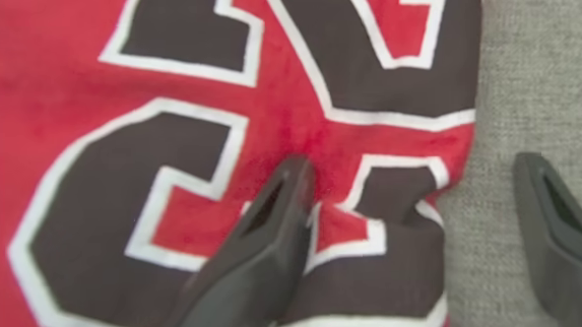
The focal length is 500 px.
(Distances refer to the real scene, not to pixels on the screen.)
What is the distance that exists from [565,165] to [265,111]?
0.197 feet

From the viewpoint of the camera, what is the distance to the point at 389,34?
102mm

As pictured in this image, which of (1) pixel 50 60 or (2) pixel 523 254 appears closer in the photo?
(2) pixel 523 254

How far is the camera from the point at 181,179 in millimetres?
97

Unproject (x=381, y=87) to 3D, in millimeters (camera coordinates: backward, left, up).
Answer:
(-99, -18, 15)

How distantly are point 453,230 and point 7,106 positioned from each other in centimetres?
8.9

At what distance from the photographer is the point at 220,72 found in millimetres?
103

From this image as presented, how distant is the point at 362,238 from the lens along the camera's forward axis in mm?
86

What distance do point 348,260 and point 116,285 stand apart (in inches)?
1.46

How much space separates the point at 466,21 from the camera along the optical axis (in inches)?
3.85

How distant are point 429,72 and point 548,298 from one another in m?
0.05

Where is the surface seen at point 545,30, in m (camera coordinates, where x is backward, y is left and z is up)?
(-0.104, -0.058, 0.030)

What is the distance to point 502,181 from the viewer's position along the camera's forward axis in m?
0.09

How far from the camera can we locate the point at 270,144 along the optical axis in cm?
10.3

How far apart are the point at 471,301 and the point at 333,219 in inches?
1.12

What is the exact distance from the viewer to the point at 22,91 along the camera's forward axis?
108mm

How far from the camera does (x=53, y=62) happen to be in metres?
0.11

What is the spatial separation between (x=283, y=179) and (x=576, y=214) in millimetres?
53

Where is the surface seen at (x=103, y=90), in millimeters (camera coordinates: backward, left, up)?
(-105, 36, 14)
